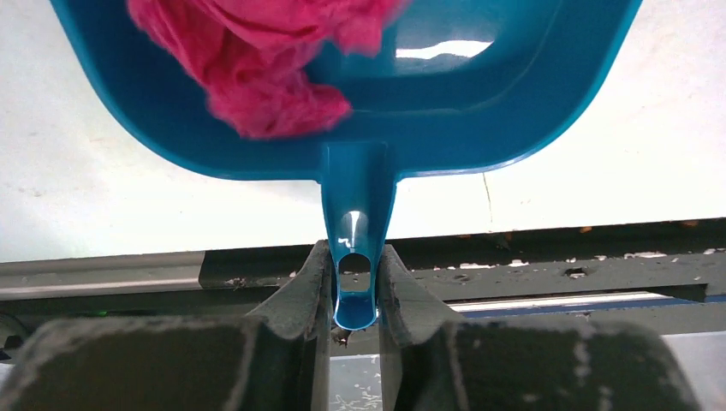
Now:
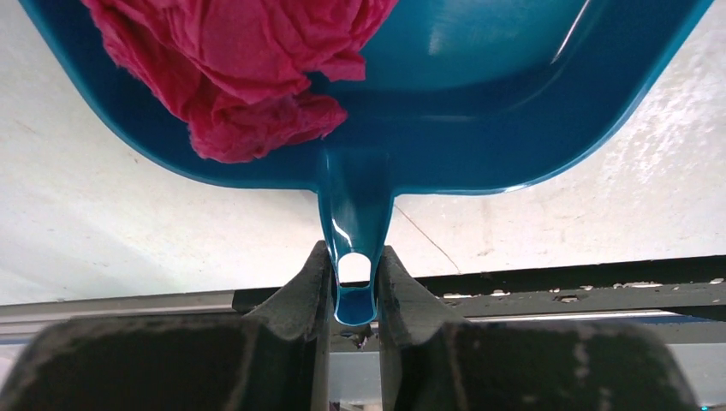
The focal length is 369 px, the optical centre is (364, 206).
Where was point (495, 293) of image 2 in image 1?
[513, 263]
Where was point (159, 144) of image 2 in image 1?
moved
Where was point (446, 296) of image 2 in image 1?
[463, 267]
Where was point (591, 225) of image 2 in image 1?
[641, 165]
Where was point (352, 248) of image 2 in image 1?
moved
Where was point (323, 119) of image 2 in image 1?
moved
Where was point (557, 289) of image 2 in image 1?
[574, 259]
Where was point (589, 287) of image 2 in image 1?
[602, 257]
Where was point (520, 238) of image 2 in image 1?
[571, 179]
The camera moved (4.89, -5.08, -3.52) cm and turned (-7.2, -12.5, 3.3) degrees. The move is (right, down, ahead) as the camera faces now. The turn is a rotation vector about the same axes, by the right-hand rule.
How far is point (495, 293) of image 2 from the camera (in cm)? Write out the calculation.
In image 1: (513, 263)
Lens distortion: small
With the camera's turn undone = (513, 263) rotated by (7.2, 12.5, -3.3) degrees = (617, 208)
Parallax in x = 617 − 495 = 122 px
Pixels from centre = 617 − 364 = 253 px
Depth = (focal length × move right − pixels from centre × move ahead) / parallax = (369 × 4.89 − 253 × (-3.52)) / 122 = (1804.41 − (-890.56)) / 122 = 2694.97 / 122 = 22.1 cm
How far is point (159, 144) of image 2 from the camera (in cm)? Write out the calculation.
In image 1: it moved, so can't triangulate
Depth ≈ 9.1 cm
